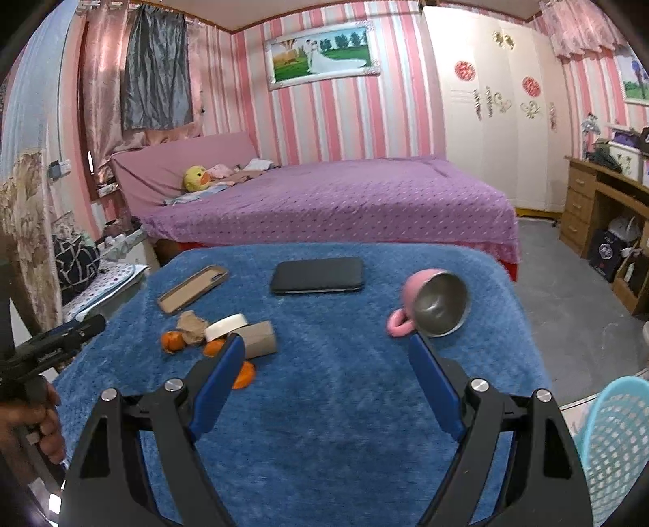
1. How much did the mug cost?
I can't tell the mug's price from the photo.
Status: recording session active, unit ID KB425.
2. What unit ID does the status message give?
The unit ID is KB425.
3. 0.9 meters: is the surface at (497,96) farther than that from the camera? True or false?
True.
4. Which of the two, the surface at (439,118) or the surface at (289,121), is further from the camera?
The surface at (289,121).
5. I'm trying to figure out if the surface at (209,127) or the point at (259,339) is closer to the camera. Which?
The point at (259,339).
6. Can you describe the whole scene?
A bedroom with pink and white striped wallpaper has a bed with a purple cover, a pale wardrobe and a wooden desk. In front, a surface covered with a blue cloth holds a pink mug on its side, a dark flat object and several small items. Two black gripper jaws with blue pads reach in from the bottom of the view.
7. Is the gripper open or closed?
It is open.
